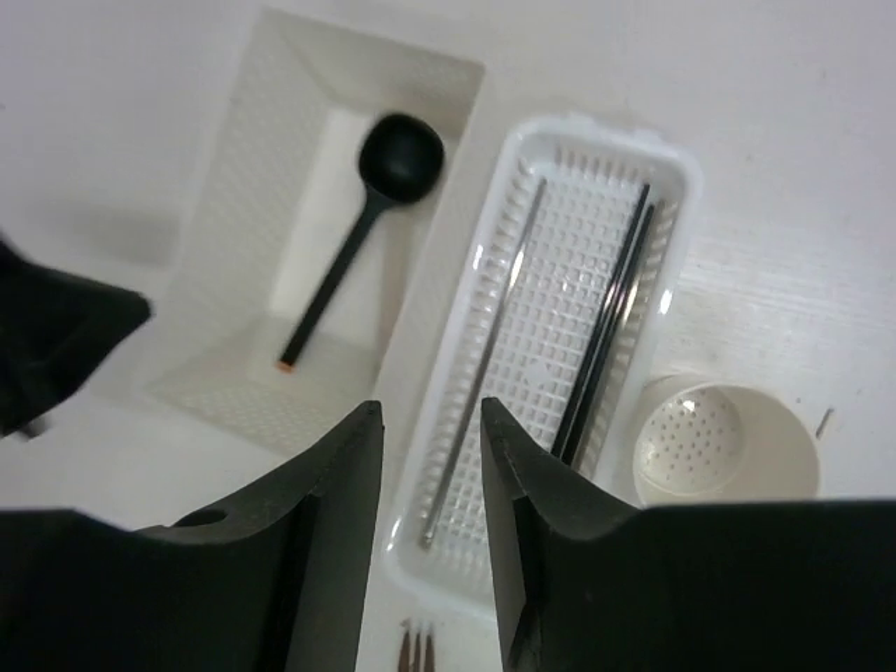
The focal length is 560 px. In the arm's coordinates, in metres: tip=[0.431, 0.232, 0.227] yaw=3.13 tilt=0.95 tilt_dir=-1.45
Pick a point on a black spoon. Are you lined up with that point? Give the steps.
Black spoon: pixel (402, 153)
Where the gripper would land if it went straight down: (503, 390)
Error right in the picture ≈ -0.046 m
Error up in the picture ≈ 0.129 m
Picture right, in the arm's axes = (cos(yaw), sin(yaw)) = (cos(3.13), sin(3.13)) = (-1.000, 0.012)
Picture up, in the arm's axes = (-sin(yaw), cos(yaw)) = (-0.012, -1.000)
Move = error right × picture right + error up × picture up = -0.046 × (-1.000, 0.012) + 0.129 × (-0.012, -1.000) = (0.044, -0.130) m
Goal = tip + move = (0.431, 0.232) + (0.044, -0.130) = (0.475, 0.102) m
Distance to move = √(0.044² + (-0.130)²) = 0.137 m
Lined up (within 0.02 m)? 0.137 ≥ 0.02, so no
